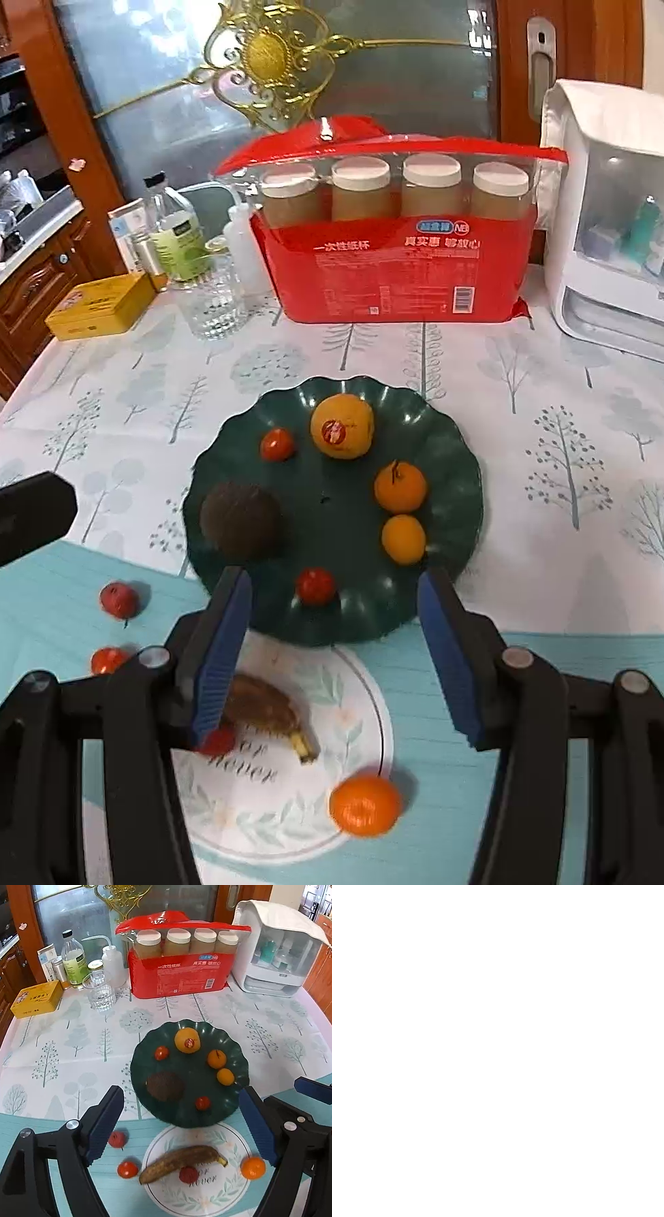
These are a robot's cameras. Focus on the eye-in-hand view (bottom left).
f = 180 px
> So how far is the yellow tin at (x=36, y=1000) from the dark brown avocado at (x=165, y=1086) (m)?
0.475 meters
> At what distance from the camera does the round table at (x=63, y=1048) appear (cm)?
38.6 centimeters
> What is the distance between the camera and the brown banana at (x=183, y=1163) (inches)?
9.7 inches
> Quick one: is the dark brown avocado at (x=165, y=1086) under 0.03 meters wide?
no
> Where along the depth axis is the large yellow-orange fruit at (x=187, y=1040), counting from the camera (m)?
0.365 meters
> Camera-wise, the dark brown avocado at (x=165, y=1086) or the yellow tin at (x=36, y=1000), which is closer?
the dark brown avocado
